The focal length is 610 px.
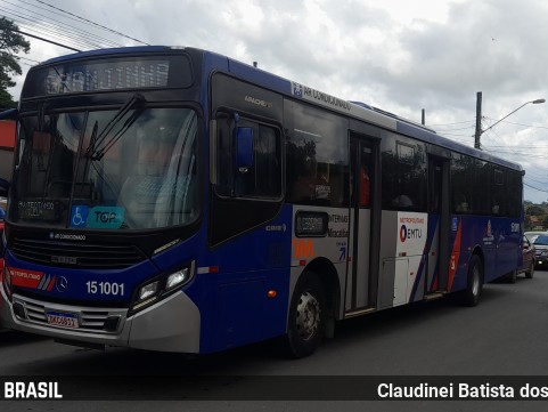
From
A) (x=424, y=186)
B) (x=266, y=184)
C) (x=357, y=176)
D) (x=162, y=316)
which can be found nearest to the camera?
(x=162, y=316)

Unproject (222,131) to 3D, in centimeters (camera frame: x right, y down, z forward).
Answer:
(-51, -73, 603)

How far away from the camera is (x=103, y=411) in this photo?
17.7ft

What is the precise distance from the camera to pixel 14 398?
19.0ft

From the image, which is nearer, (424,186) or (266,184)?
(266,184)

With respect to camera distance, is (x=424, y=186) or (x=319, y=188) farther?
(x=424, y=186)

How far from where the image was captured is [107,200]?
18.8 feet

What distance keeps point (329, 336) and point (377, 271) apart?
154 cm

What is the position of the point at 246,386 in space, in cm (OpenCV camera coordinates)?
(-29, 187, 636)

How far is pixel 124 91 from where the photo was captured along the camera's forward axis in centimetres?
598

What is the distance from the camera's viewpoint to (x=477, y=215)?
13568 mm

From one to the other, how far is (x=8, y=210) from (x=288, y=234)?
309cm

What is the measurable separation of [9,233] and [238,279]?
2.49m

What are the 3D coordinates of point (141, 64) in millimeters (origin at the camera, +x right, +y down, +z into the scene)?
(-1318, -1409, 6054)

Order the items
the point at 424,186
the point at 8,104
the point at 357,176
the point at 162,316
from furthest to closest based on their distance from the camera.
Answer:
the point at 8,104 > the point at 424,186 > the point at 357,176 > the point at 162,316

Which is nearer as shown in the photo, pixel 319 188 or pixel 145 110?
pixel 145 110

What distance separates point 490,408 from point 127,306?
369 centimetres

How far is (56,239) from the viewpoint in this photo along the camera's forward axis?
232 inches

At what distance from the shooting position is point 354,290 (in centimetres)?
867

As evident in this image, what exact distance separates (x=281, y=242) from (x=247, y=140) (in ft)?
5.07

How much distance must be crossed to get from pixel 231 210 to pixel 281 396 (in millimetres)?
1892

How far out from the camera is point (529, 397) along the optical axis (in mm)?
6541

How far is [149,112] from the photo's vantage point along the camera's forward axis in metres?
5.87
